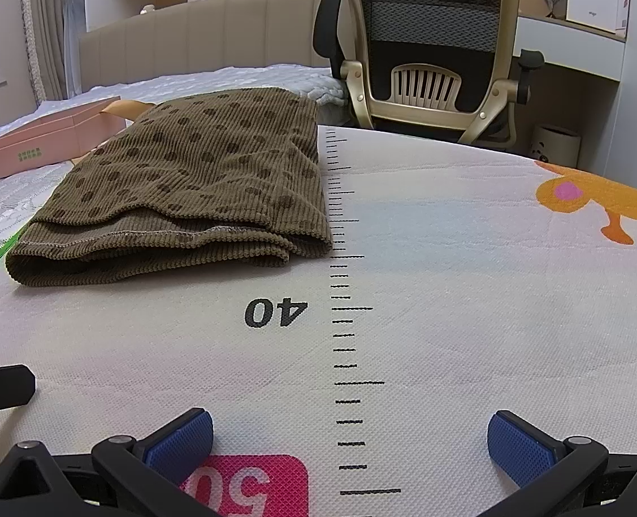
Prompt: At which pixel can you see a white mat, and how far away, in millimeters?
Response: (514,300), 201 mm

